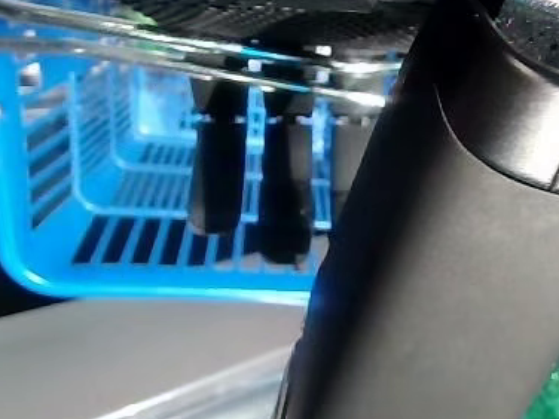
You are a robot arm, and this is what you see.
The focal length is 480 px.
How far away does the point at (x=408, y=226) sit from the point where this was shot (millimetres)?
Close to 66 mm.
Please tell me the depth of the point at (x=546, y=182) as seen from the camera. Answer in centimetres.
Close to 5.8 cm.
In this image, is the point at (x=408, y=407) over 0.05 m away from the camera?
yes
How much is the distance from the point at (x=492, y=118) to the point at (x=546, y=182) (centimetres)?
I get 1.1 cm.
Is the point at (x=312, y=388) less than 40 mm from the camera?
no
